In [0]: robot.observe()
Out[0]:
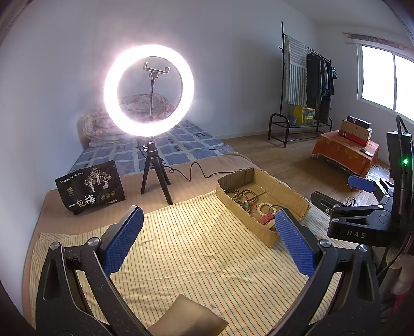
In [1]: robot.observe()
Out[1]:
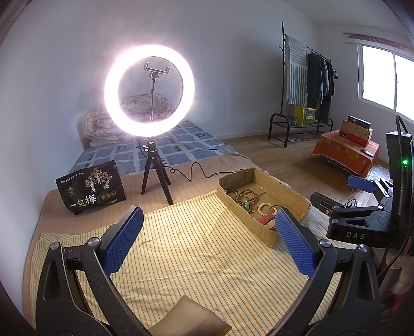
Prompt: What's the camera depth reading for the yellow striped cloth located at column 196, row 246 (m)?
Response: 0.347m

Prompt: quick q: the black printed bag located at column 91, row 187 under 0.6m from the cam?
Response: yes

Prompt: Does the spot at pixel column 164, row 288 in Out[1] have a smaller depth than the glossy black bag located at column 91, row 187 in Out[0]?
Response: yes

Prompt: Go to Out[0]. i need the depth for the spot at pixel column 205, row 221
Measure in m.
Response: 0.419m

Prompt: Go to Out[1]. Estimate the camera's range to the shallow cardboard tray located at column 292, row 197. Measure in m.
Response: 0.432m

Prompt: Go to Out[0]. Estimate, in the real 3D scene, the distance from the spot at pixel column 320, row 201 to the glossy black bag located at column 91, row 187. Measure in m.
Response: 0.570m

